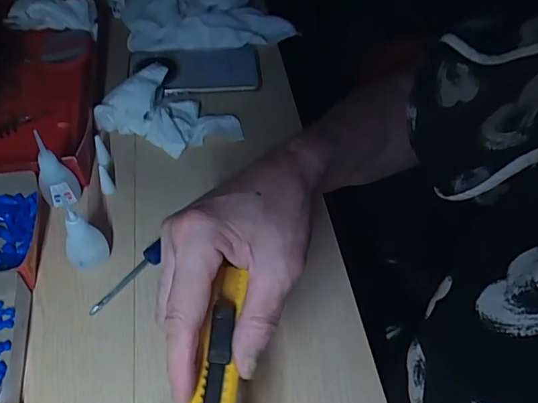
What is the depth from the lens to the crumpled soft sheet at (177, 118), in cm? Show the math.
Opposite edges: (113, 89), (241, 140)
Real size across the line of sight ≈ 15.8 cm
Size in pixels = √((241 − 113)² + (140 − 89)²) = 138 px
Focal length ≈ 470 px
Distance = focal length × real size / size in pixels = 470 × 15.8 / 138 = 53.8 cm
